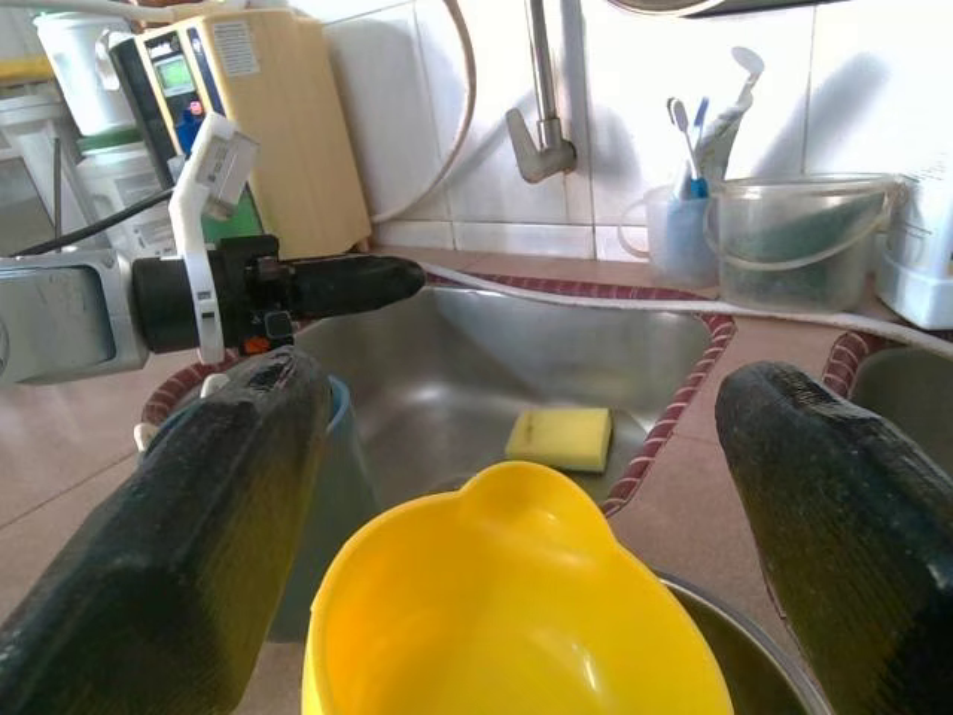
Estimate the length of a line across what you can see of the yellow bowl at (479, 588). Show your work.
True span ~ 10.0 cm
Edge pixels: (320, 588), (664, 588)
Span in pixels = 664 - 320 = 344 px
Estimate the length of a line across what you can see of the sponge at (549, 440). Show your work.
True span ~ 9.7 cm
Edge pixels: (510, 440), (608, 440)
Span in pixels = 608 - 510 = 98 px
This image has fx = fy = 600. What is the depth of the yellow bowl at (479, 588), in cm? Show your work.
Distance from the camera = focal length * true span / span in pixels = 600 * 10.0 / 344 = 17.4 cm
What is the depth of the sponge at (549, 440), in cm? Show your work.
Distance from the camera = focal length * true span / span in pixels = 600 * 9.7 / 98 = 59.4 cm
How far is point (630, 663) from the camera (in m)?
0.173
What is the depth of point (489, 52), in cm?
61.0
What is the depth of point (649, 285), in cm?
55.7
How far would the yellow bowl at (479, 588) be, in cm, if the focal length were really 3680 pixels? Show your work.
Distance from the camera = focal length * true span / span in pixels = 3680 * 10.0 / 344 = 107.0 cm
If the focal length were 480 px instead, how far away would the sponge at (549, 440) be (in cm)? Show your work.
Distance from the camera = focal length * true span / span in pixels = 480 * 9.7 / 98 = 47.5 cm
